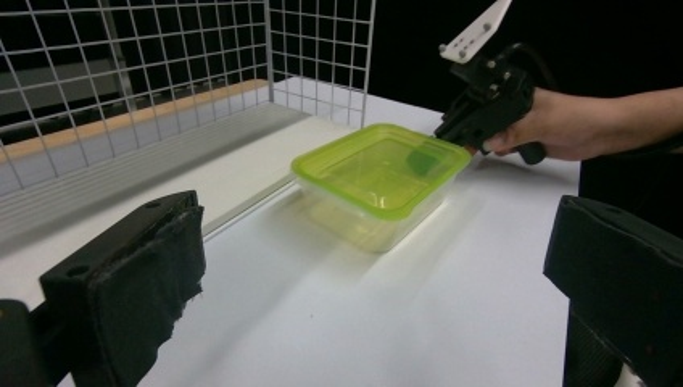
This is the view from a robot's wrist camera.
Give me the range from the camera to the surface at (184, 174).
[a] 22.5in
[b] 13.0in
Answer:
b
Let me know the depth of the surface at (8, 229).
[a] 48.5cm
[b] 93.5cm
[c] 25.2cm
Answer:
c
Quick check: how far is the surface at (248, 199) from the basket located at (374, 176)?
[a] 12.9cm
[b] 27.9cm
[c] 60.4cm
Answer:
a
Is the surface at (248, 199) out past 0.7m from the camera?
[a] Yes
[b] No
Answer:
b
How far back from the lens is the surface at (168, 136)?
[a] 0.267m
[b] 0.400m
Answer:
b
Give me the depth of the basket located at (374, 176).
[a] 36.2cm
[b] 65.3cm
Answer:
a
